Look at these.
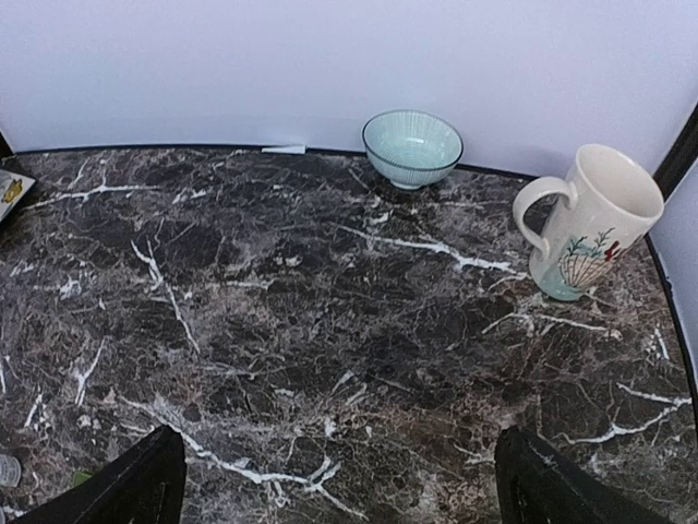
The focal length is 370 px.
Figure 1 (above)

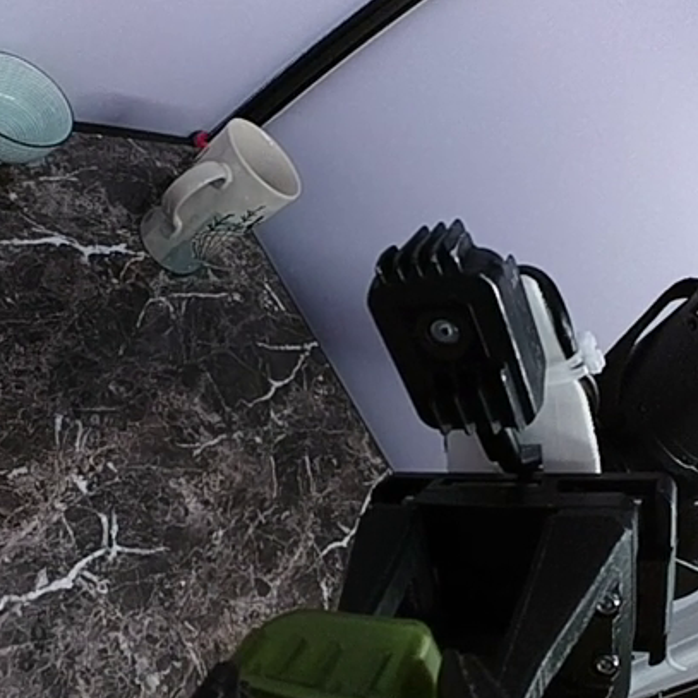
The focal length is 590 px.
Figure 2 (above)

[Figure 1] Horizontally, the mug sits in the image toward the right.
